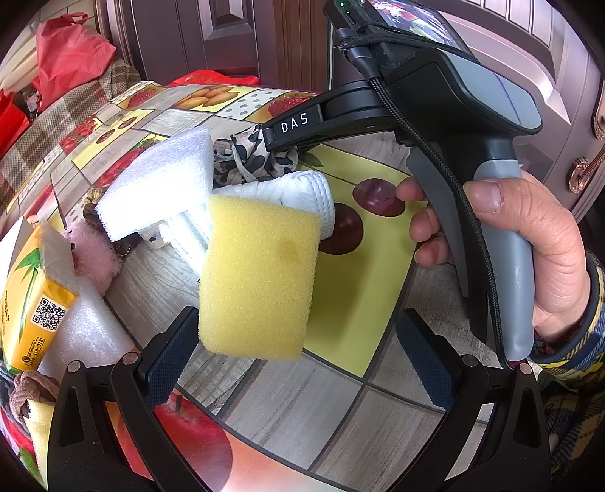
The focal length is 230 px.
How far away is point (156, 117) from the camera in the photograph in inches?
10.22

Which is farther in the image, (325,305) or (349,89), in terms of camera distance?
(325,305)

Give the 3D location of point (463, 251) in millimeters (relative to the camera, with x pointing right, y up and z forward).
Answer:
(79, -1, 92)

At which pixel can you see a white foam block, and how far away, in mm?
(159, 182), 76 mm

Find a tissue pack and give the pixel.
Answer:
[28, 299]

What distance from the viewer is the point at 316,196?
0.106 m

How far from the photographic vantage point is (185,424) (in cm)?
8.0

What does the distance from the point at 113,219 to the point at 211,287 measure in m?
0.055

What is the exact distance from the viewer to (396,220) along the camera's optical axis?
147 mm

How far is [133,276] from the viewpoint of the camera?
126 millimetres

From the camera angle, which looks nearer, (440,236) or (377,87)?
(377,87)

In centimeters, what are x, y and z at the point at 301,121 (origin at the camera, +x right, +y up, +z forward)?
(0.1, 6.6, 10.9)

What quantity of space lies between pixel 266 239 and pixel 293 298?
23 millimetres

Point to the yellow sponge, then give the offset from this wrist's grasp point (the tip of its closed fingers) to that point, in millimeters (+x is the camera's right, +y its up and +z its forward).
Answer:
(259, 276), offset (-13, 25, -51)

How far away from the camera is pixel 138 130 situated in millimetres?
246

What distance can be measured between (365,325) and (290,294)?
52 millimetres

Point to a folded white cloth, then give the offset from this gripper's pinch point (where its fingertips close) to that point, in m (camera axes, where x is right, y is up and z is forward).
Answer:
(303, 193), offset (0.002, 0.060, -0.025)

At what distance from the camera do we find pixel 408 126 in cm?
6.8

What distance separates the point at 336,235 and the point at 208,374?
106 millimetres

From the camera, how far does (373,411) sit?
0.085 meters

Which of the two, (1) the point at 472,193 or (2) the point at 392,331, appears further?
(2) the point at 392,331
